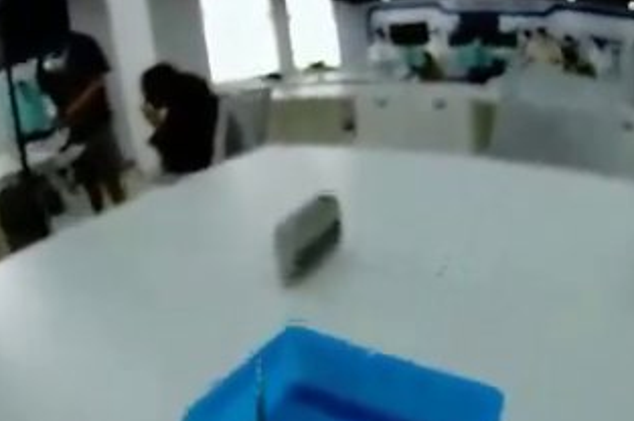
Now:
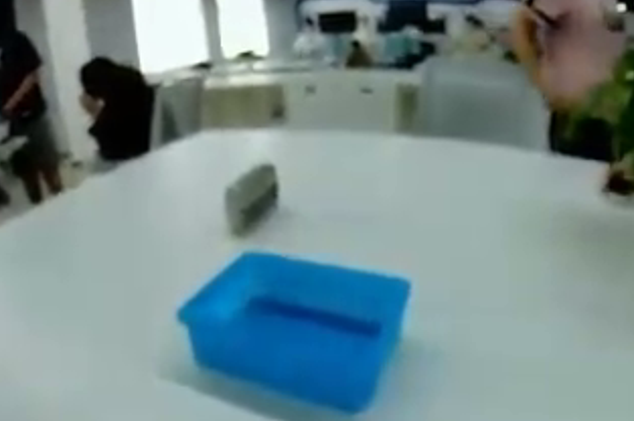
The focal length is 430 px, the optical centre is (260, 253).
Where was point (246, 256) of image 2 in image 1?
[288, 331]
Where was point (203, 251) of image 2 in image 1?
[246, 303]
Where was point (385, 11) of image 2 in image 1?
[457, 23]
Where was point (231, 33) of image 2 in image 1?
[302, 43]
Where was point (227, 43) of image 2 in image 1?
[298, 53]
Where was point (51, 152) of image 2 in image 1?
[115, 160]
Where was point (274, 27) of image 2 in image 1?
[345, 38]
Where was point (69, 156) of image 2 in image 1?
[134, 164]
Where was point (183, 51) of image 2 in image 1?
[253, 61]
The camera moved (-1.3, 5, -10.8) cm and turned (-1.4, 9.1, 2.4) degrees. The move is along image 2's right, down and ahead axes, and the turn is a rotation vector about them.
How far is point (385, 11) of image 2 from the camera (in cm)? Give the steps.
Same point in image 1: (457, 23)
Lens distortion: too large to triangulate
Estimated depth ≈ 498.8 cm
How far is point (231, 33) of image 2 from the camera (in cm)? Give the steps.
Same point in image 1: (302, 43)
Lens distortion: too large to triangulate
Estimated depth ≈ 555.8 cm
